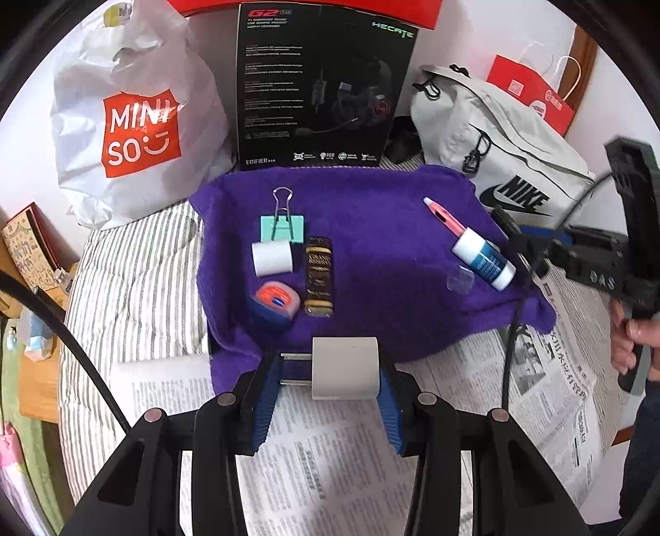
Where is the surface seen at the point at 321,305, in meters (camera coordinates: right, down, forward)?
(-0.004, 0.015, 0.201)

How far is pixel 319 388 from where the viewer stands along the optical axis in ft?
0.320

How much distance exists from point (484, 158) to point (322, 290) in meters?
0.293

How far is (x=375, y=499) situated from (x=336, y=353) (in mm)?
135

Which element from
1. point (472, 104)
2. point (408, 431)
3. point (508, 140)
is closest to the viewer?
point (408, 431)

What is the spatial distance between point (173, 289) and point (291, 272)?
0.114 meters

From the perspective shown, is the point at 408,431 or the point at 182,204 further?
the point at 182,204

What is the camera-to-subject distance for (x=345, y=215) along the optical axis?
27.6cm

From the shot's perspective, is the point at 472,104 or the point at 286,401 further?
the point at 472,104

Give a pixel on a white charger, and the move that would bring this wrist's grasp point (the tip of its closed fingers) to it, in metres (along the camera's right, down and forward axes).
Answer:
(345, 368), offset (0.008, -0.001, -0.030)

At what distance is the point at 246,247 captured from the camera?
233 millimetres

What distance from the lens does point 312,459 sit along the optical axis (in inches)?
5.86

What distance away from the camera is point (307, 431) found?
0.527ft

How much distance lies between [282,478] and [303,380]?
9.3 centimetres

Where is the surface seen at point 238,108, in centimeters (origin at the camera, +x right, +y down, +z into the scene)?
(-10.2, -20.7, 22.9)

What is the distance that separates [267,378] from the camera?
0.090 metres

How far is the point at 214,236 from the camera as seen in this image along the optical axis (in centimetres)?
20.1

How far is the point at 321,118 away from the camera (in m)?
0.269
